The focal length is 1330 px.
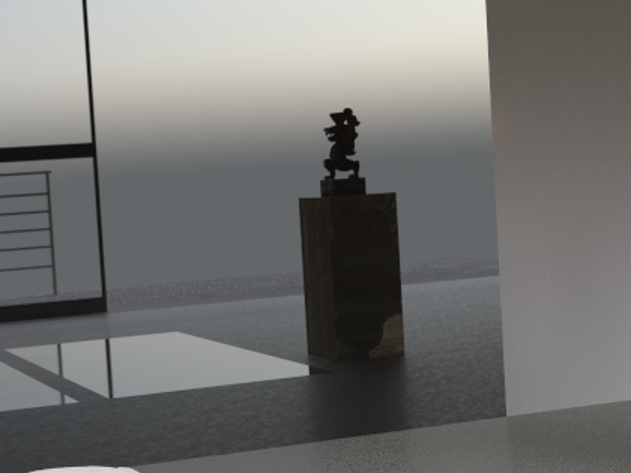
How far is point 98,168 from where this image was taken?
3.71 m

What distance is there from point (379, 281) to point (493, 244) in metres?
0.41

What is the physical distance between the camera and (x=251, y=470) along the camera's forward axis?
144 inches

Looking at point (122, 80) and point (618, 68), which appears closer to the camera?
point (122, 80)

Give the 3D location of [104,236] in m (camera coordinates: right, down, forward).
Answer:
(-0.59, 0.00, 3.72)

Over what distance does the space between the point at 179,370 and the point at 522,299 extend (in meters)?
1.16

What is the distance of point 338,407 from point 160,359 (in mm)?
591

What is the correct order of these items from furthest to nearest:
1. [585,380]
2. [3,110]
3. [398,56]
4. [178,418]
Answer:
[585,380], [398,56], [178,418], [3,110]

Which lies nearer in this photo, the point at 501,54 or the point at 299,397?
the point at 299,397

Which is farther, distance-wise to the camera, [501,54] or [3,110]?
[501,54]

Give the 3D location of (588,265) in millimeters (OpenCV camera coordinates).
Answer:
(864, 93, 4415)

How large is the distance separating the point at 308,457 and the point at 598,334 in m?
1.16

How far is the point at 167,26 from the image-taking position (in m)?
3.79

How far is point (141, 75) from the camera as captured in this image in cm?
376

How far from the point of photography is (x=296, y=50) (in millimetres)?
3966

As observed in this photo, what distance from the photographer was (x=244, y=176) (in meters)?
3.90

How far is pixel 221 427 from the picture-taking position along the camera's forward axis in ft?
12.7

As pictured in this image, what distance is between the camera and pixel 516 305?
430 centimetres

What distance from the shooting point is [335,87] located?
13.2ft

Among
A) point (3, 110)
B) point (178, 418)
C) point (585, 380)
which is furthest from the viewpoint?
point (585, 380)

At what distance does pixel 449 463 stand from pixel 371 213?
822mm

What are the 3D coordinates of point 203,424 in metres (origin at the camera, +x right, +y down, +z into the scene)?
(-0.32, 0.55, 3.86)

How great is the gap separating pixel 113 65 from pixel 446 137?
109 centimetres
